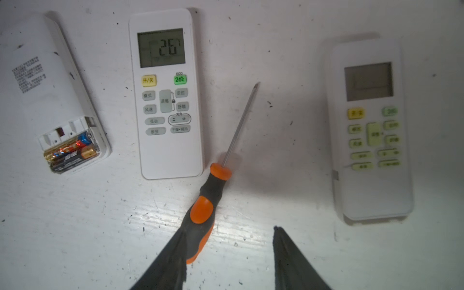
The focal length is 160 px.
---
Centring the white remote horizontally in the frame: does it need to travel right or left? Right
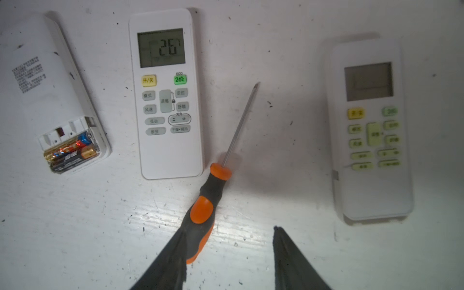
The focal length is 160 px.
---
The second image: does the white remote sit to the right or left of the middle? Left
